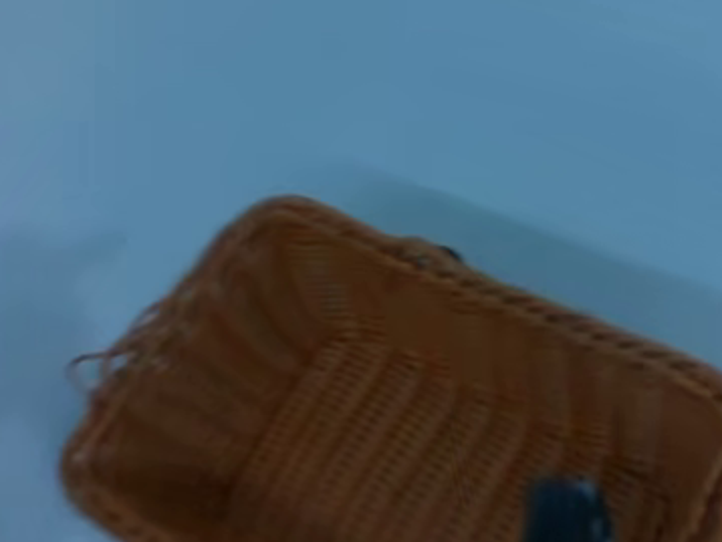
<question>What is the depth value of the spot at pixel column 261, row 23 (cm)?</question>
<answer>89.5</answer>
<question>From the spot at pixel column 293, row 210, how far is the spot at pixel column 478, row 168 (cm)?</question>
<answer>18.1</answer>
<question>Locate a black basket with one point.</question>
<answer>Not visible.</answer>
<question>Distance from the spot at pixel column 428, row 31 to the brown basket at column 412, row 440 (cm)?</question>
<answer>31.5</answer>
